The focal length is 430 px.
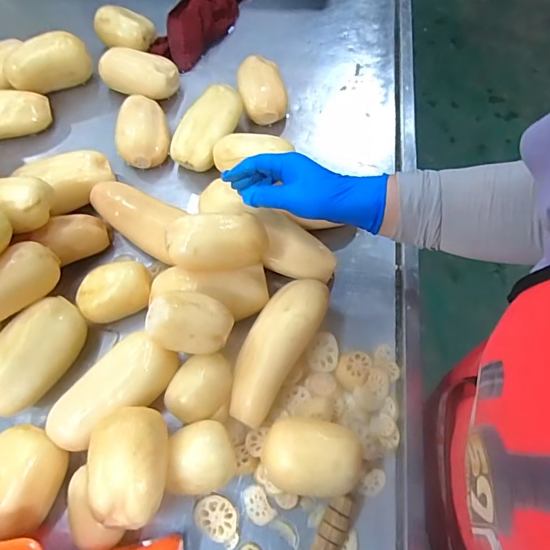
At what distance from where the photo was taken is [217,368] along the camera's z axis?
0.464 meters

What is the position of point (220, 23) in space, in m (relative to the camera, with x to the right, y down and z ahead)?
(-0.095, -0.436, 0.739)

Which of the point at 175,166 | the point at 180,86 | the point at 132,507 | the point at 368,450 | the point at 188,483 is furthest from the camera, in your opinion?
the point at 180,86

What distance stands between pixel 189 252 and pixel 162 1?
0.587m

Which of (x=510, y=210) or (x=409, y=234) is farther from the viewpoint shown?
(x=409, y=234)

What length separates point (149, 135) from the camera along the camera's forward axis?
61.8 centimetres

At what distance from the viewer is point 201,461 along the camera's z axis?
414mm

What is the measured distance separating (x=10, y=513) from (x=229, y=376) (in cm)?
24.3

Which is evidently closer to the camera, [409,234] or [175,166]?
[409,234]

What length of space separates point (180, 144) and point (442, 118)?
1476 mm

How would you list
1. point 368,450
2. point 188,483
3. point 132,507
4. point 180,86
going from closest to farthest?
1. point 132,507
2. point 188,483
3. point 368,450
4. point 180,86

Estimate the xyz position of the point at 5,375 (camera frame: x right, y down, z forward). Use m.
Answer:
(-0.292, 0.109, 0.461)

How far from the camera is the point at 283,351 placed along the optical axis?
0.468 metres

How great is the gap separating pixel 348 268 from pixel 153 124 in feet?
1.160

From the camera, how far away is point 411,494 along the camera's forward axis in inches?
20.12

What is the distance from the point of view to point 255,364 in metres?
0.459

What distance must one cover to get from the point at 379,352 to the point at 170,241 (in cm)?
28.2

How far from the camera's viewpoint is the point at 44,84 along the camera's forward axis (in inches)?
26.24

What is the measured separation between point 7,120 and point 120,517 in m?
0.575

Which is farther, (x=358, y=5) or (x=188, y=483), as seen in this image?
(x=358, y=5)

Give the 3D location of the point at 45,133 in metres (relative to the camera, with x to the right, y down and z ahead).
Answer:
(-0.369, -0.228, 0.686)

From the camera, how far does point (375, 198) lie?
1.385 feet

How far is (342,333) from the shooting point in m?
0.537
